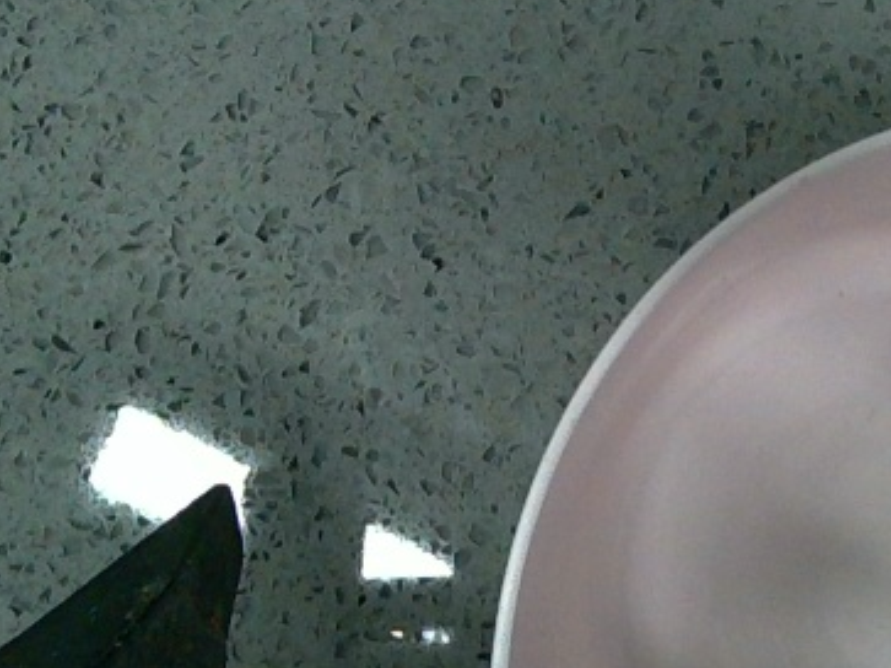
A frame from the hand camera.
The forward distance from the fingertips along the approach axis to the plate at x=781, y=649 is 2 centimetres.
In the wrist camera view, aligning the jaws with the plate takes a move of 3 centimetres to the right and 4 centimetres down.
